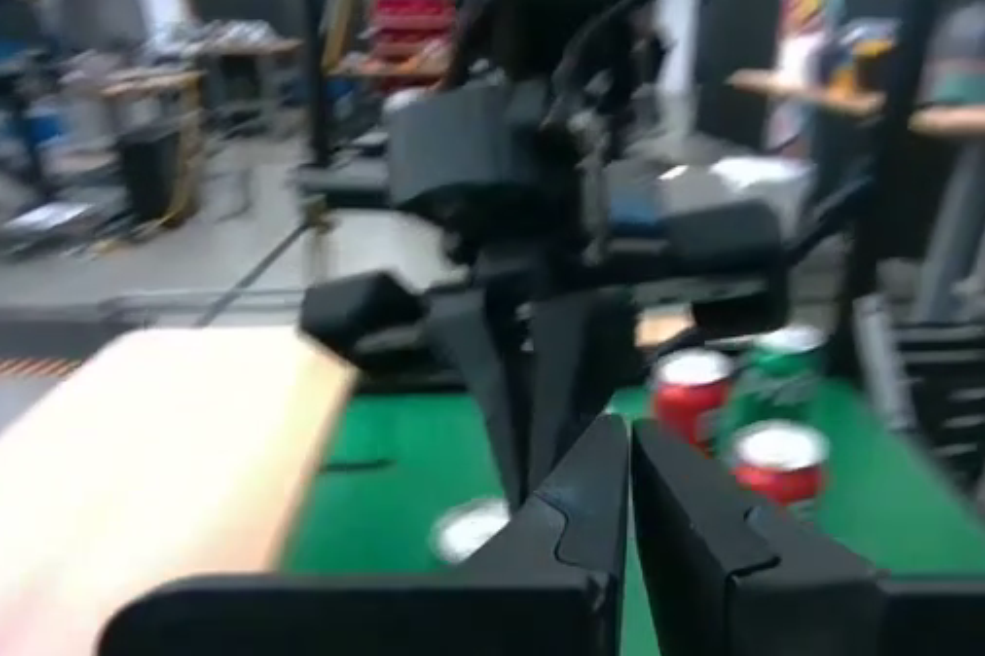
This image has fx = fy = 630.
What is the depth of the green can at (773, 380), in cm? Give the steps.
Actual size ~ 6.6 cm
Endpoints: (741, 371), (814, 392)
Size in pixels = sqrt((814 - 741)**2 + (392 - 371)**2) = 76 px
Depth = focal length * actual size / size in pixels = 630 * 6.6 / 76 = 54.7 cm
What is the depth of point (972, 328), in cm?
84.1
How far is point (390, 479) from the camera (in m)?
0.57
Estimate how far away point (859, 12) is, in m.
3.34
